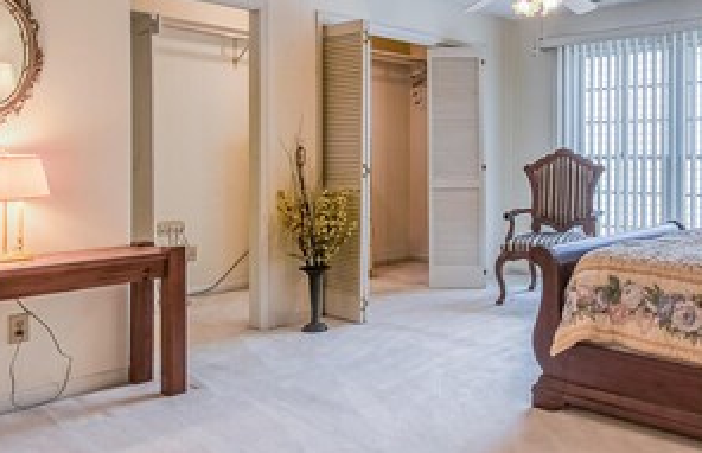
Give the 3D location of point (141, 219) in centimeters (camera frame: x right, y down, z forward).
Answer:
(-157, -8, 587)

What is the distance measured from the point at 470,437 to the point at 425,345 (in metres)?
1.41

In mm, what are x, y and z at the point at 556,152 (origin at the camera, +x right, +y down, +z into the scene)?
(1689, -603, 5647)

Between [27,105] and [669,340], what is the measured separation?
118 inches

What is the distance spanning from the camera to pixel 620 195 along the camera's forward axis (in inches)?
223

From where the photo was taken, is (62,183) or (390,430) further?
(62,183)

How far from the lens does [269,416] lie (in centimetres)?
329

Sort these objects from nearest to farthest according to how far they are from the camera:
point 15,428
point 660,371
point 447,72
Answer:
1. point 660,371
2. point 15,428
3. point 447,72

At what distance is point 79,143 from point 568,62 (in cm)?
405

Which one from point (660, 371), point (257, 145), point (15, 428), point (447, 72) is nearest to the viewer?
point (660, 371)

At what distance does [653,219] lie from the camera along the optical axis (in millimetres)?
5473

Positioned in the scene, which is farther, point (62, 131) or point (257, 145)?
point (257, 145)

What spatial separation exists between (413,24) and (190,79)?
1857 millimetres

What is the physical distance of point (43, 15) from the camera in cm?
349

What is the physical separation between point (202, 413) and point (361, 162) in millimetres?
2056

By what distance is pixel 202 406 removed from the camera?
3462 millimetres

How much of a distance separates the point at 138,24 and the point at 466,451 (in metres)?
4.31

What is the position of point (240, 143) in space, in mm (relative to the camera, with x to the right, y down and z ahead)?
(-906, -731, 6346)

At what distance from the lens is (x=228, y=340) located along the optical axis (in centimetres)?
463

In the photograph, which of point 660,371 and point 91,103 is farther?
point 91,103

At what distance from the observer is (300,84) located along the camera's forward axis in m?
4.91

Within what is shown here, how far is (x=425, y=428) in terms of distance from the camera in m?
3.04

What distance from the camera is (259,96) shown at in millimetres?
4727
